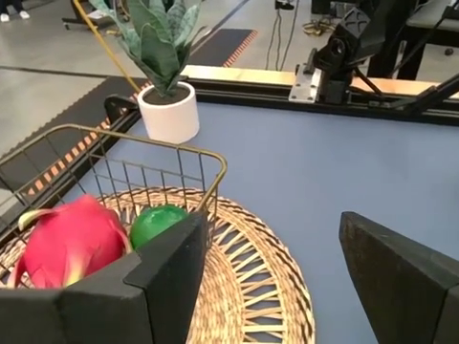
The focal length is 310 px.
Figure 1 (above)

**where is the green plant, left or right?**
left

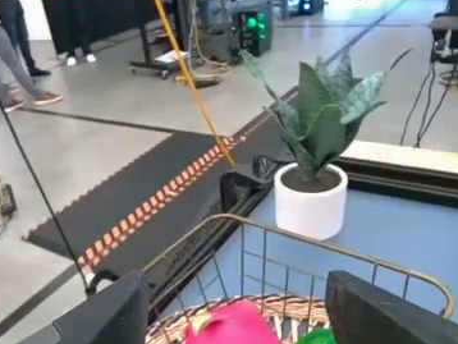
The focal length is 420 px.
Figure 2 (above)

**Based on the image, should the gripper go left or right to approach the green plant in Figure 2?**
right

